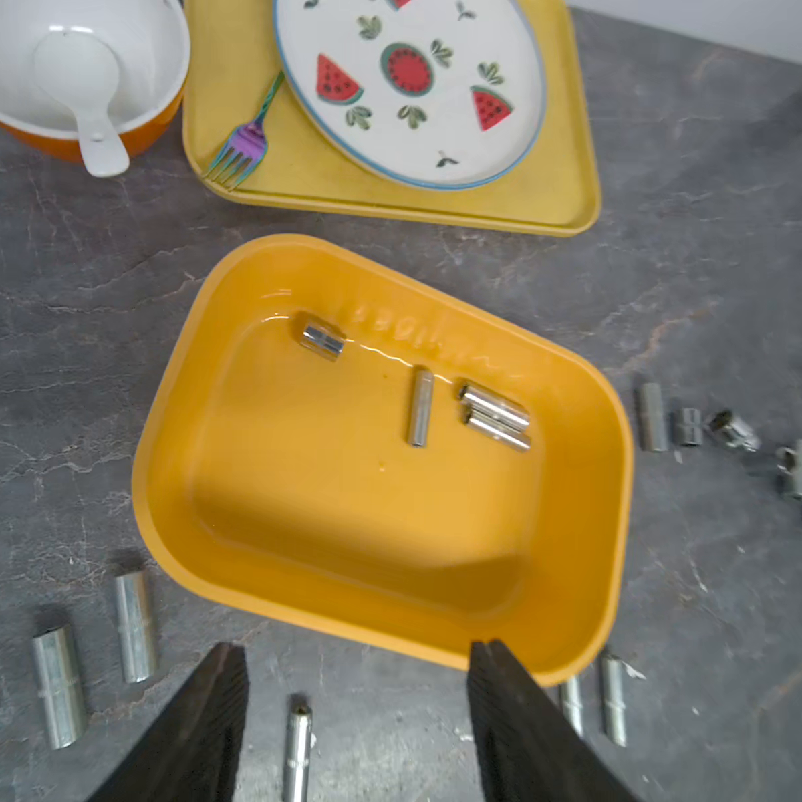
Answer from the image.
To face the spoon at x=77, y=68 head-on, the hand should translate 16.1 cm to the left and 13.4 cm up.
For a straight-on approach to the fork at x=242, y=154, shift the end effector 7.2 cm to the left and 9.3 cm up.
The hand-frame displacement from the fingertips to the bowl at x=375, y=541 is 1.2 cm to the right, 10.1 cm down and 14.3 cm forward.
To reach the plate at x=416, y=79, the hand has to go right.
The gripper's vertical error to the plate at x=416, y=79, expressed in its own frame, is 14.0 cm up.
